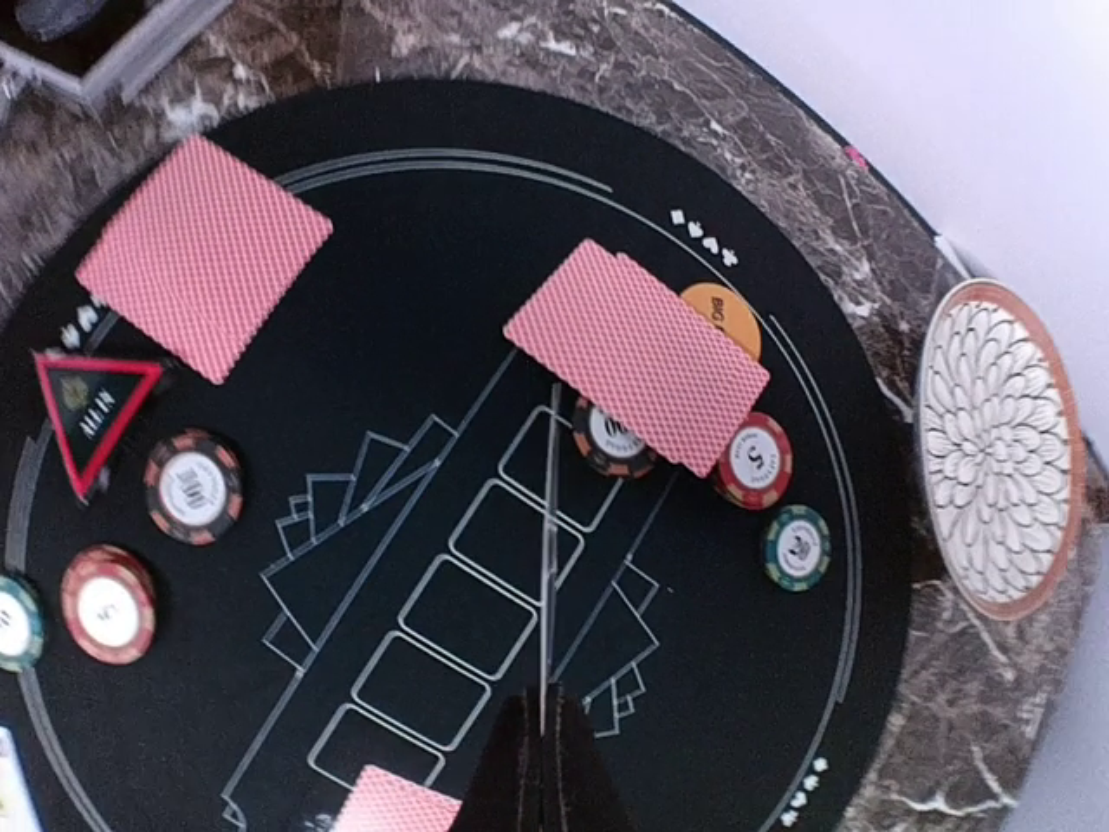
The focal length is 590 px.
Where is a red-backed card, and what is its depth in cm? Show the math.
Position in the image: (602, 325)
Edges: (546, 281), (739, 427)
Size in pixels = sqrt((739 - 546)^2 + (427 - 281)^2) = 242 px
Real size: about 10.3 cm
Depth = focal length * real size / size in pixels = 590 * 10.3 / 242 = 25.1 cm
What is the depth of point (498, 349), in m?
0.24
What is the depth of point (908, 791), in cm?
26.5
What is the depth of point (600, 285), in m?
0.25
